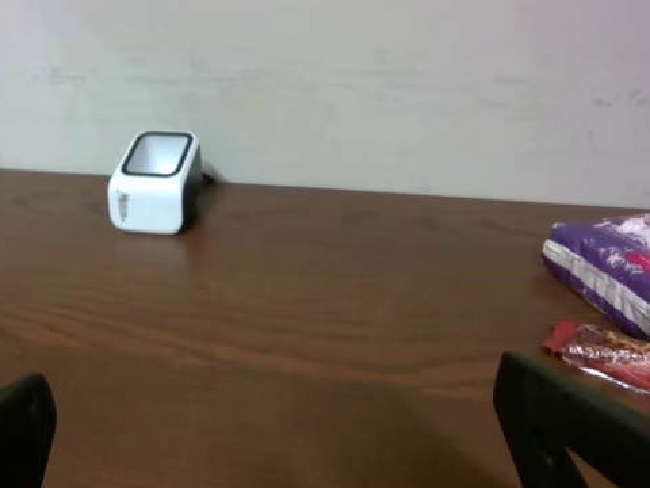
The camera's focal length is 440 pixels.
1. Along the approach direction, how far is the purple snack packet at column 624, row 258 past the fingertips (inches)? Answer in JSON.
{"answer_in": 9.9}
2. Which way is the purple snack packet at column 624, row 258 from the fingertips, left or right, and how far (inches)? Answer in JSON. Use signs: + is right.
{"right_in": 11.7}
